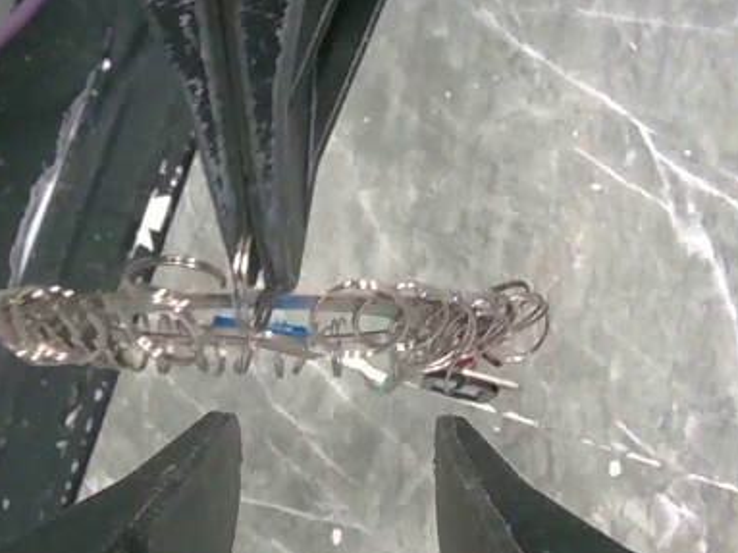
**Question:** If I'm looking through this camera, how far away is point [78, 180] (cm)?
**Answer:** 44.6cm

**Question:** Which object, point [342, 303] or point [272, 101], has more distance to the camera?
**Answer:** point [342, 303]

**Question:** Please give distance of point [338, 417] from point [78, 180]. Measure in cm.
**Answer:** 18.6cm

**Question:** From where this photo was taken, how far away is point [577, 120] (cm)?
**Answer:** 43.9cm

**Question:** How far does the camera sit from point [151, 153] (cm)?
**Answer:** 44.8cm

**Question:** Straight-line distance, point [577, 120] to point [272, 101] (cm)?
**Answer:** 31.7cm

